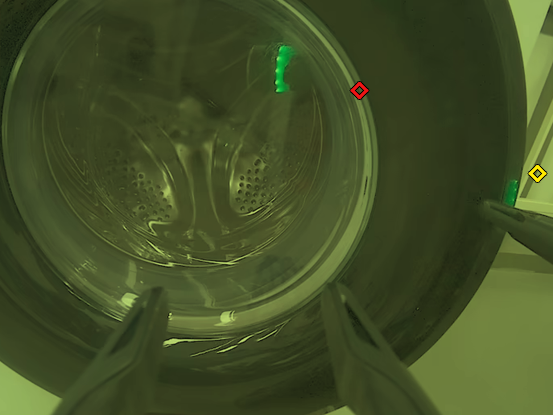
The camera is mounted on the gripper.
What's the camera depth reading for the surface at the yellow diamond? about 1729 mm
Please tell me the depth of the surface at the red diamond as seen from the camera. about 346 mm
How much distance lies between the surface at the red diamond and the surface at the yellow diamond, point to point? about 1735 mm
